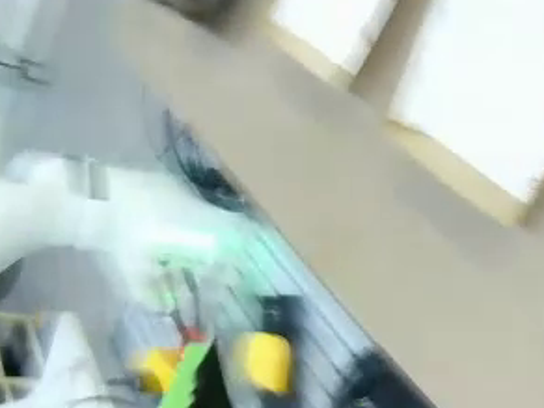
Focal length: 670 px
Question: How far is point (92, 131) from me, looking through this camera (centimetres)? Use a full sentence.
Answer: In camera coordinates, point (92, 131) has a depth of 313.4 centimetres.

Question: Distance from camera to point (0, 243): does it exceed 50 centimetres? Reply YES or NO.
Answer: YES

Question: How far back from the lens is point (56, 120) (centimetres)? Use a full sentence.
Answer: Point (56, 120) lies at roughly 359.5 centimetres from the camera.

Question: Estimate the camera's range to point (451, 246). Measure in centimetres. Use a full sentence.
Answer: In this image, the depth of point (451, 246) is roughly 44.0 centimetres.

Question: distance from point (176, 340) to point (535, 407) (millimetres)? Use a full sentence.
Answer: In the real scene, point (176, 340) and point (535, 407) are separated by 607 millimetres, point to point.

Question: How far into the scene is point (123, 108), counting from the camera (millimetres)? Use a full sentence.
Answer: Point (123, 108) is at a depth of 2869 millimetres.

